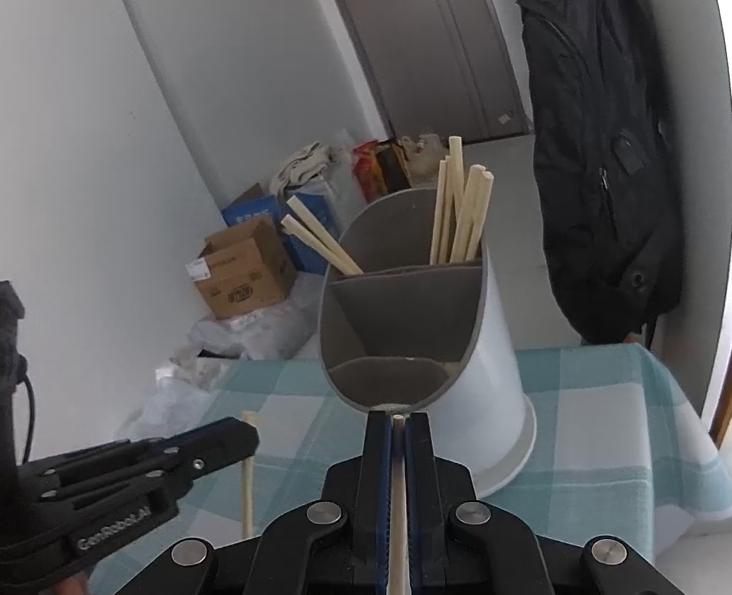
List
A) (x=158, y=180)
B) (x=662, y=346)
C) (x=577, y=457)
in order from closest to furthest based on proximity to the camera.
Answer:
(x=577, y=457), (x=662, y=346), (x=158, y=180)

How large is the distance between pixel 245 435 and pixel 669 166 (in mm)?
441

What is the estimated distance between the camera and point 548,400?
0.304 m

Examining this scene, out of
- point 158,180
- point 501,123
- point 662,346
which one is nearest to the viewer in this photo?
point 662,346

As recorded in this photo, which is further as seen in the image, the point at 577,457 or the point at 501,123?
the point at 501,123

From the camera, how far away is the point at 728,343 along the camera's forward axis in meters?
0.267

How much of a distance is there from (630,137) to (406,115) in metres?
2.351

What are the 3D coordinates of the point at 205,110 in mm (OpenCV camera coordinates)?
(-597, -681, 1425)

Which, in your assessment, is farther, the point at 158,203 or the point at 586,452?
the point at 158,203

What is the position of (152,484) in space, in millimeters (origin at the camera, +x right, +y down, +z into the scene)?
(-79, 66, 135)

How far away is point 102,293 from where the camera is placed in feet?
3.447

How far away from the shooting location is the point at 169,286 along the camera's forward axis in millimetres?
1255

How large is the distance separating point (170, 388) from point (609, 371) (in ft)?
3.403

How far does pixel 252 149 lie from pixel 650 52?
5.154ft

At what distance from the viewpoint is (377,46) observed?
2.258 m

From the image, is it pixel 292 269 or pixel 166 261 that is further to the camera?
pixel 292 269

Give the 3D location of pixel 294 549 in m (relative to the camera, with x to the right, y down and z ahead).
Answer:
(-0.013, 0.044, 0.067)

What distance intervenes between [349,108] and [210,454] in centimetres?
244.2

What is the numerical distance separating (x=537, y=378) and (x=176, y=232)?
124.0cm

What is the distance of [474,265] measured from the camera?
224 millimetres

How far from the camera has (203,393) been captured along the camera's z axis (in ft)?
3.291

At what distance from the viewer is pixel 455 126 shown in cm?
241.1

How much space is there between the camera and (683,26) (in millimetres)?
214
